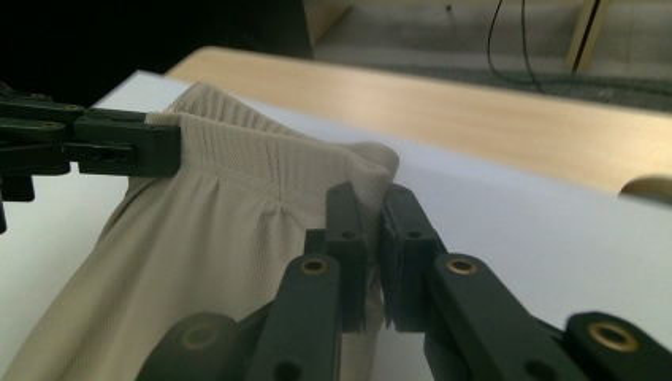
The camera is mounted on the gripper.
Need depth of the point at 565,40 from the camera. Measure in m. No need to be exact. Estimated at 1.34m.
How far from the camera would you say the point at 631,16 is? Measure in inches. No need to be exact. It's about 53in away.
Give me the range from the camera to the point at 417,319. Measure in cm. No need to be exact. It's roughly 8cm from the lens.
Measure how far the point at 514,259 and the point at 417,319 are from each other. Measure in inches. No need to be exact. Straight line: 5in.
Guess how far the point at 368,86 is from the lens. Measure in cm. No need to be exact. Maybe 35cm.
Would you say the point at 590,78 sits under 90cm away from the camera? No.
